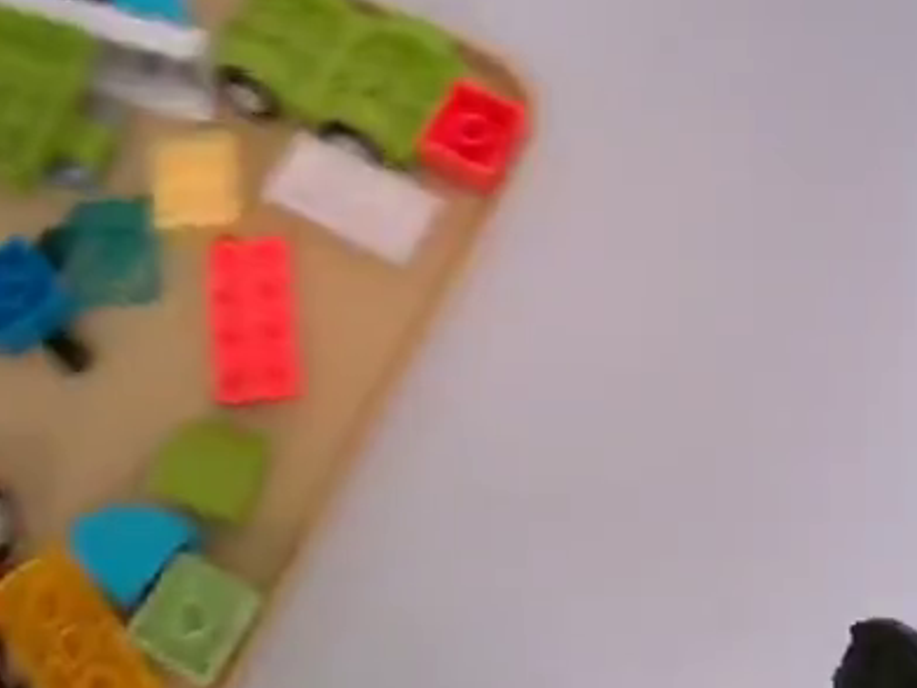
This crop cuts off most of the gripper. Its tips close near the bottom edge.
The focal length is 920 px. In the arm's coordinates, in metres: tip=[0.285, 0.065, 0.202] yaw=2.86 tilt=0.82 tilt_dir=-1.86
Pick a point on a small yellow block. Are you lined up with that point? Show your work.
Small yellow block: at (90, 675)
Spot straight below the gripper: (396, 684)
Error right in the picture ≈ -0.100 m
Error up in the picture ≈ 0.003 m
Picture right, in the arm's axes = (cos(yaw), sin(yaw)) = (cos(2.86), sin(2.86)) = (-0.961, 0.278)
Picture up, in the arm's axes = (-sin(yaw), cos(yaw)) = (-0.278, -0.961)
Move = error right × picture right + error up × picture up = -0.100 × (-0.961, 0.278) + 0.003 × (-0.278, -0.961) = (0.095, -0.031) m
Goal = tip + move = (0.285, 0.065) + (0.095, -0.031) = (0.380, 0.034) m
Length of the move = √(0.095² + (-0.031)²) = 0.100 m
Lined up (within 0.02 m)? 0.100 ≥ 0.02, so no
